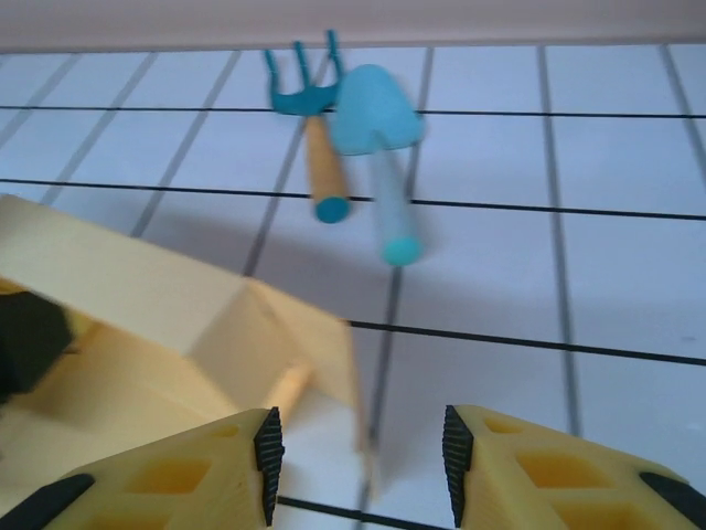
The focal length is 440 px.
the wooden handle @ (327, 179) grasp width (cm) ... 2.4
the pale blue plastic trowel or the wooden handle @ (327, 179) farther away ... pale blue plastic trowel
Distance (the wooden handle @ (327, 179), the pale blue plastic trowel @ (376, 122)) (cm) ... 8.2
